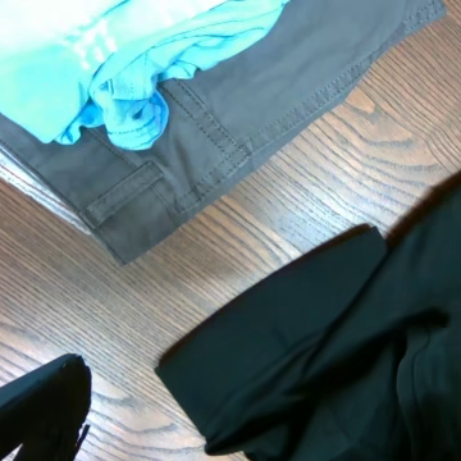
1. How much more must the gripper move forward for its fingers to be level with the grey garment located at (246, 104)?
about 17.3 cm
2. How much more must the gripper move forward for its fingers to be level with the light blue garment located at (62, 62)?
about 14.5 cm
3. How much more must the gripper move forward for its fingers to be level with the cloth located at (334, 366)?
about 16.7 cm
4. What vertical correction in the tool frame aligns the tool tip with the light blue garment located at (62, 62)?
5.8 cm up
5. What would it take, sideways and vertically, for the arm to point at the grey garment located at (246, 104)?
2.4 cm to the left and 3.3 cm up
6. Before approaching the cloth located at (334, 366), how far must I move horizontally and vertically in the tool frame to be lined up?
3.4 cm to the right and 15.8 cm down
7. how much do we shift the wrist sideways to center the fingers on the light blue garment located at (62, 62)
11.0 cm to the left
